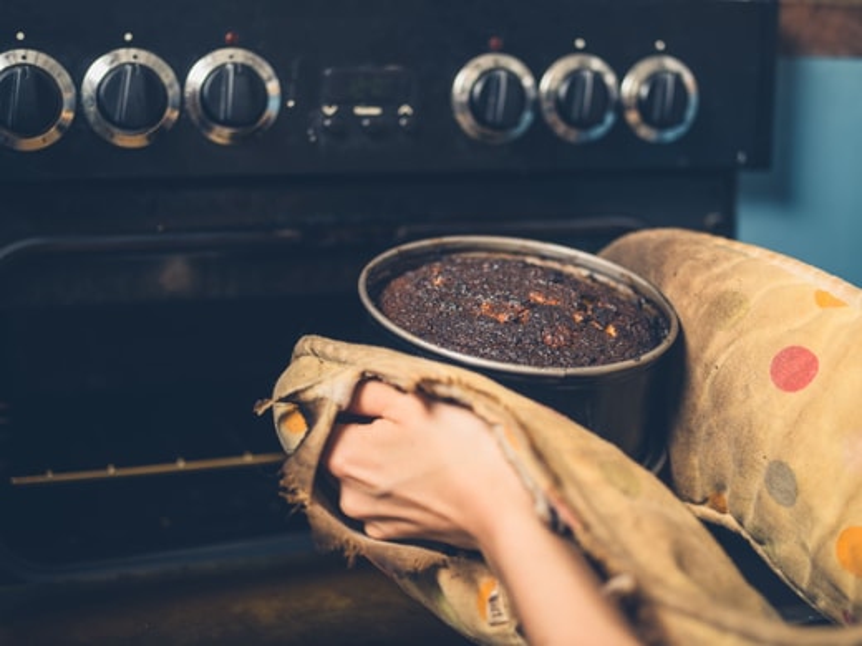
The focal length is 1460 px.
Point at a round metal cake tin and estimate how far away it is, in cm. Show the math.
Position in the image: (557, 388)
Opposite edges: (375, 259), (670, 404)
Span in pixels = √((670 - 375)² + (404 - 259)²) = 329 px
Physical span ≈ 20.4 cm
Depth = focal length × physical span / span in pixels = 1460 × 20.4 / 329 = 90.5 cm
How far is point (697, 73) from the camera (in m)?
1.110
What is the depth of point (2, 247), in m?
0.992
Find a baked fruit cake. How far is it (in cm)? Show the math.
Position in the image: (523, 312)
Opposite edges: (380, 292), (665, 328)
Span in pixels = √((665 - 380)² + (328 - 292)²) = 287 px
Physical span ≈ 18.6 cm
Depth = focal length × physical span / span in pixels = 1460 × 18.6 / 287 = 94.6 cm
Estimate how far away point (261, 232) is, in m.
1.047
